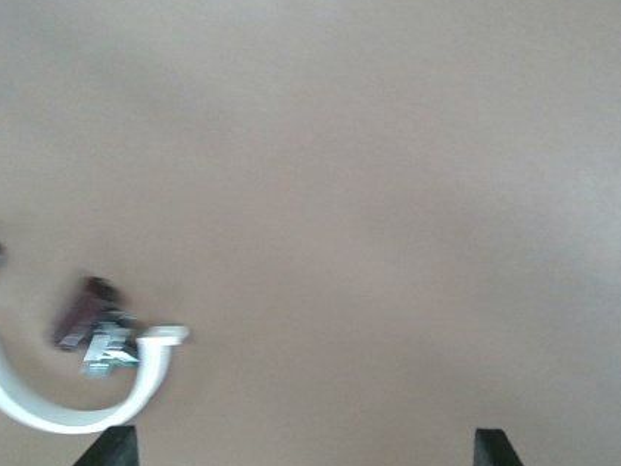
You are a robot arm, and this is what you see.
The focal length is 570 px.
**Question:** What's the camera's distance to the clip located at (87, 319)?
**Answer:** ~18.3 inches

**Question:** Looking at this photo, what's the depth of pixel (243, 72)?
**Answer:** ~16.7 inches

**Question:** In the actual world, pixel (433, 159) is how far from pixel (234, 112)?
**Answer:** ~6.0 inches

